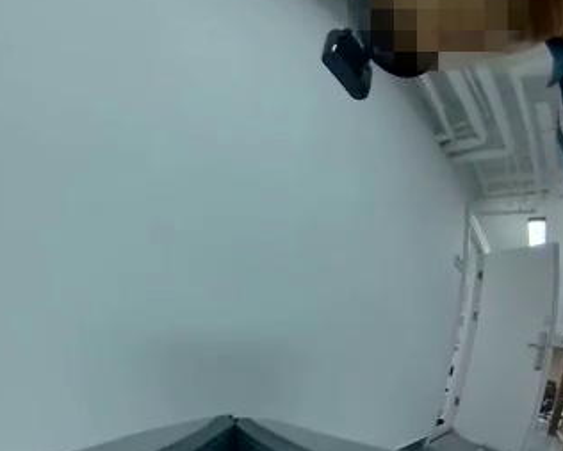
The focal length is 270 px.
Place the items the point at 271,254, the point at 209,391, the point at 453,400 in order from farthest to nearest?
1. the point at 453,400
2. the point at 271,254
3. the point at 209,391

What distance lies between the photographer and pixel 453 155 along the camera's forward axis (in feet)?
6.636

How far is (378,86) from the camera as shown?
139.1cm

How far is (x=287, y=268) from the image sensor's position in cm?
82.0

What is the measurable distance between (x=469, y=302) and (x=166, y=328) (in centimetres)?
323.4

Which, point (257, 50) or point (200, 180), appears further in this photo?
point (257, 50)

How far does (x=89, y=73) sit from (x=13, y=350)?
2.127ft

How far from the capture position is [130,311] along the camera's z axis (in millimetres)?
514

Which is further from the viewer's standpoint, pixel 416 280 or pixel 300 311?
pixel 416 280

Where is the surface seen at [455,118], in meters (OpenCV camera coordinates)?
(1.235, -0.792, 1.823)

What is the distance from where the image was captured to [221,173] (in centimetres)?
71.4

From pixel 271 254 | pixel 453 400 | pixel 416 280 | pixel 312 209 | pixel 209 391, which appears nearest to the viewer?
pixel 209 391

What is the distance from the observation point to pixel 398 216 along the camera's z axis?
1327mm

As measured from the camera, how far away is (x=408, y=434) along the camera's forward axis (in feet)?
4.602

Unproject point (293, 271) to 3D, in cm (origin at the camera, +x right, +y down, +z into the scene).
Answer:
(3.8, 14.2, 83.3)

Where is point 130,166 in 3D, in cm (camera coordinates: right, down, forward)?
(-33.5, -14.8, 56.3)

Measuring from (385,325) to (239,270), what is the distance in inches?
32.74

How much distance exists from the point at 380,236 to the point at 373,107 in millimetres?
620

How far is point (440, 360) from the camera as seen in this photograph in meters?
1.719

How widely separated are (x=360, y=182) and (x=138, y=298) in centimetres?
94.3

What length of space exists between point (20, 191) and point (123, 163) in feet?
0.762

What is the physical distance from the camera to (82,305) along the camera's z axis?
1.473ft

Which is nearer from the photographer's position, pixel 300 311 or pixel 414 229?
pixel 300 311
